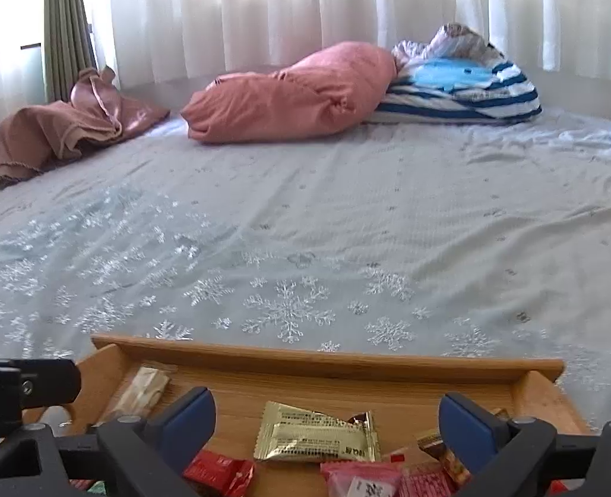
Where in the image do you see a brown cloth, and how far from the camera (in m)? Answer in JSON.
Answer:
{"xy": [61, 128], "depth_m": 1.079}

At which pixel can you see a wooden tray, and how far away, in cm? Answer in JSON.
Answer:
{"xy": [334, 360], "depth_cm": 30.6}

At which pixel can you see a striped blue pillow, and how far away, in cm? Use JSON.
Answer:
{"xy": [461, 93], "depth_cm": 108.5}

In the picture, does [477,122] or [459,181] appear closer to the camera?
[459,181]

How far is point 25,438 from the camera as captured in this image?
75 millimetres

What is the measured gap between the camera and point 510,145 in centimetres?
88.8

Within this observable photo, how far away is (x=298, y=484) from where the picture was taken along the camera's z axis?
23.0 centimetres

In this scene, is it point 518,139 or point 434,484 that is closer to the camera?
point 434,484

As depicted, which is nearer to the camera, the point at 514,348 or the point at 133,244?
the point at 514,348

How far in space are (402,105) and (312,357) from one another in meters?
0.948

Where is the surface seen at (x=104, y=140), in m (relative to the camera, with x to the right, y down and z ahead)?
(-0.583, -0.323, 1.175)

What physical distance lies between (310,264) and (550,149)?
712 millimetres

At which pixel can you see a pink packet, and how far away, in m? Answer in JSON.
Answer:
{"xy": [363, 488], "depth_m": 0.195}

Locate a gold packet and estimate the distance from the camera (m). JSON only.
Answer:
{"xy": [315, 432], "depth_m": 0.252}

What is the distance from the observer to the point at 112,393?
1.002 feet

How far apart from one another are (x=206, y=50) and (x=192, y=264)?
1307mm

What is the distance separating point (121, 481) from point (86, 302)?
418 millimetres

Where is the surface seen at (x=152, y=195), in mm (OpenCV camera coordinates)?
(-264, -95, 735)

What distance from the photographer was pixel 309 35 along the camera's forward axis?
1.451m

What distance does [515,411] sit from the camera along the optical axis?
26.1 centimetres

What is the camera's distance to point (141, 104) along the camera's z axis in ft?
4.848

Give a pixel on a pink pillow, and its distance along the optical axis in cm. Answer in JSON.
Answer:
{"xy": [297, 92], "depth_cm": 99.0}

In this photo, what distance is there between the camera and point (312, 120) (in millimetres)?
965
